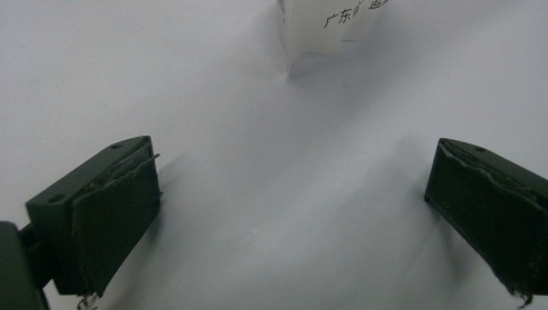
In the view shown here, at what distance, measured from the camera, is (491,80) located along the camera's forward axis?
145mm

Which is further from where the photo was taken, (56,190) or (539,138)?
(539,138)

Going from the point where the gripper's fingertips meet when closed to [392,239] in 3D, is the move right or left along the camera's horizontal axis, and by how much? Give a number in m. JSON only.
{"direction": "right", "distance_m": 0.040}

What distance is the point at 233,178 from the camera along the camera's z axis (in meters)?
0.125

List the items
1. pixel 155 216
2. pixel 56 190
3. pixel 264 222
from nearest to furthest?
pixel 56 190 → pixel 155 216 → pixel 264 222

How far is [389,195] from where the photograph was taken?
12.4 cm

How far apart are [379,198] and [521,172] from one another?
5.9 centimetres

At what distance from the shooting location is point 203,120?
5.28 inches

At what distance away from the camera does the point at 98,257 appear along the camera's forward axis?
0.070 metres

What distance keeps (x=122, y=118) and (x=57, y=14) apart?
0.075 meters

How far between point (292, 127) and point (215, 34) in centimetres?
6.8

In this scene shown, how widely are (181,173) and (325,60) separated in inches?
3.58

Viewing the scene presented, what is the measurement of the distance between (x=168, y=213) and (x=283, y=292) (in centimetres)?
5.6

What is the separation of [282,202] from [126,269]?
0.069m

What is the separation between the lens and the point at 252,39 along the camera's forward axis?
150 mm

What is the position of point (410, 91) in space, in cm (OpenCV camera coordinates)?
(6.9, -3.3, 14.2)

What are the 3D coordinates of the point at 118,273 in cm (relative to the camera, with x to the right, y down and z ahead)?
(-6.3, 4.8, 11.2)

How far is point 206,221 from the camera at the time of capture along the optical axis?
0.391ft

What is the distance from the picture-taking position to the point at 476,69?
147 mm

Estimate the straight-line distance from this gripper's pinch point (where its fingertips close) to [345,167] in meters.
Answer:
0.029

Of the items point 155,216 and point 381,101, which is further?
point 381,101

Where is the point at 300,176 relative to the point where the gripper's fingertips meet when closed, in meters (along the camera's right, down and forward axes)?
(0.002, 0.008, 0.015)

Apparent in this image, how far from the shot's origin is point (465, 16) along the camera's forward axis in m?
0.158

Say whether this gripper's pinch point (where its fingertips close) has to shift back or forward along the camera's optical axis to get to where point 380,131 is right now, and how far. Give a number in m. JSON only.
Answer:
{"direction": "forward", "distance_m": 0.023}

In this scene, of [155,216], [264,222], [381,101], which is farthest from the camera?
[381,101]

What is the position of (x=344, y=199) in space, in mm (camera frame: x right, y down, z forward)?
(31, 20, 123)

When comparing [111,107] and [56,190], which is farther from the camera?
[111,107]
